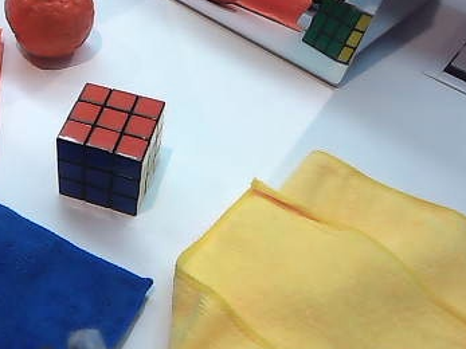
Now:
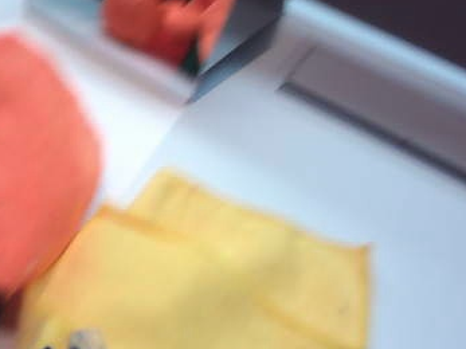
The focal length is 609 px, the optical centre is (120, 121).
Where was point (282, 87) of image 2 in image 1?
[445, 72]
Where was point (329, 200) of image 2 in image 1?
out of view
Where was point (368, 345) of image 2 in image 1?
out of view
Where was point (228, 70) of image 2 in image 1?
[384, 50]
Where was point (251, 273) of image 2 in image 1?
[421, 265]
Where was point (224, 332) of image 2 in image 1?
[394, 326]
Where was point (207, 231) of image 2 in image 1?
[367, 219]
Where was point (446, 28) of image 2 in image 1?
out of view
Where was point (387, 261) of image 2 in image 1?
out of view
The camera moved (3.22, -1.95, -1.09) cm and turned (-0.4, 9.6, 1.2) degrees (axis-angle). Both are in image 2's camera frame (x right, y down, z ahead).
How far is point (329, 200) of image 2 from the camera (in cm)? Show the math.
In image 1: out of view, so can't triangulate
Estimated depth ≈ 48.9 cm
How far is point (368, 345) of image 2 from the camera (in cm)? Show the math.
In image 1: out of view, so can't triangulate
Estimated depth ≈ 39.8 cm
